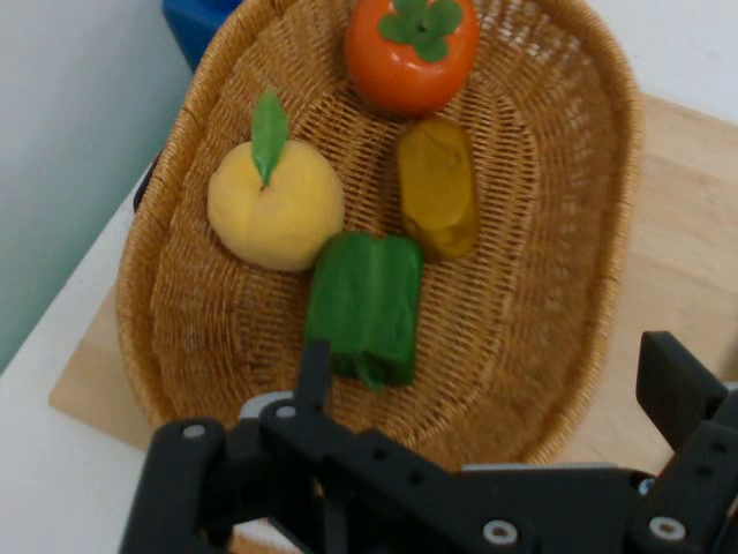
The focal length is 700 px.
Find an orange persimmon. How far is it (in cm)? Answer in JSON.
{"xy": [409, 52], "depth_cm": 42.9}
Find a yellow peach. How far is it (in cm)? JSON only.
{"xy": [275, 207], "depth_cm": 39.2}
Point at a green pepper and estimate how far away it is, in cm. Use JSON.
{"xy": [367, 305], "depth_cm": 37.5}
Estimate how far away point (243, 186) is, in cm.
39.8
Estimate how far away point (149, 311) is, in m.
0.41
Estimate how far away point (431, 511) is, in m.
0.10
